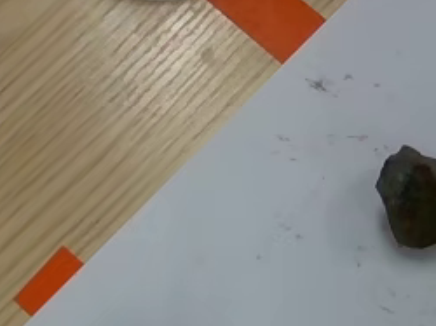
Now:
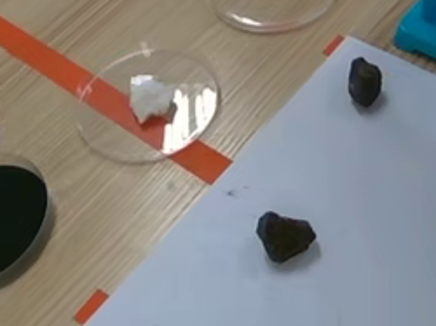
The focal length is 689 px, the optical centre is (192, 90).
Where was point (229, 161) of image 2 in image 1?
[318, 18]
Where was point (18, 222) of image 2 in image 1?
out of view
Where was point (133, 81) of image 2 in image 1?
out of view
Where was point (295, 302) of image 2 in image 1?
[434, 325]
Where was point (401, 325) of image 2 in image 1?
out of view
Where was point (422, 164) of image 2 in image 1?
out of view
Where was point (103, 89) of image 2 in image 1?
out of view
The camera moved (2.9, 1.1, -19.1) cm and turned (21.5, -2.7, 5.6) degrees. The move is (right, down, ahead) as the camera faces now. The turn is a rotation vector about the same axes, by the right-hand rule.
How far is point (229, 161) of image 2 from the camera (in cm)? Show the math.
In image 1: (318, 18)
Lens distortion: small
Without the rotation = (318, 18) rotated by (-21.5, 2.7, -5.6) degrees = (361, 267)
Parallax in x = 361 - 229 = 132 px
Pixels from centre = 361 - 192 = 169 px
Depth = (focal length * move right - pixels from centre * move ahead) / parallax = (689 * 2.9 - 169 * (-19.1)) / 132 = (1998.1 - (-3227.9)) / 132 = 5226 / 132 = 39.6 cm
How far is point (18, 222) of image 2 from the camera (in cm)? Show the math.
In image 1: out of view, so can't triangulate
Estimated depth ≈ 38.4 cm
